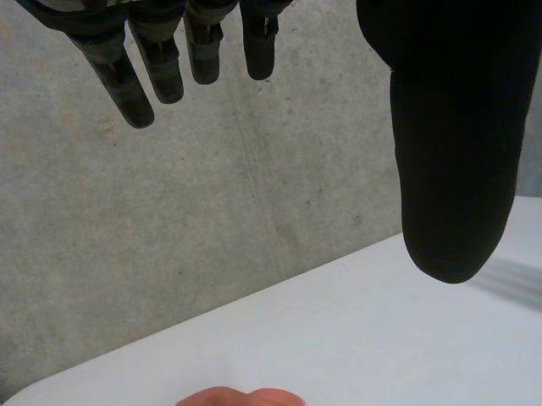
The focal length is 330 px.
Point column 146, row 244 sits 646 mm from the camera.
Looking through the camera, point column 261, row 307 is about 651 mm away.
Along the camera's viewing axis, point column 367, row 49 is 758 mm out.
